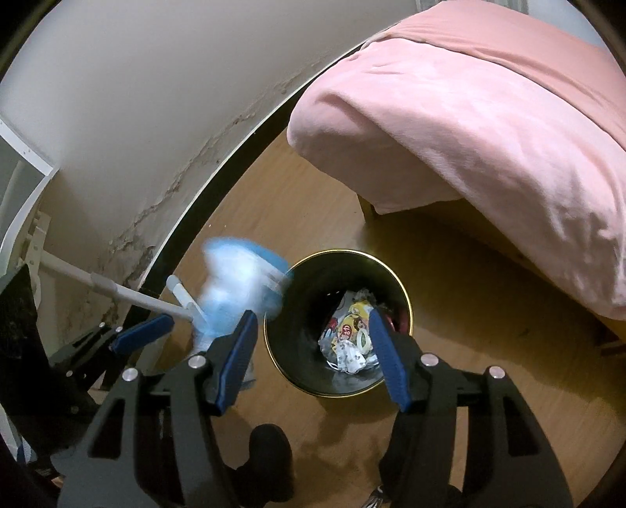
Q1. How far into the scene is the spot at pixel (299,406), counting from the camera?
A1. 524 mm

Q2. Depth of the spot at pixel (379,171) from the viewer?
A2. 297 mm

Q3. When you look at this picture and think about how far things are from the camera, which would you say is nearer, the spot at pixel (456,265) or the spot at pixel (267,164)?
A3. the spot at pixel (456,265)

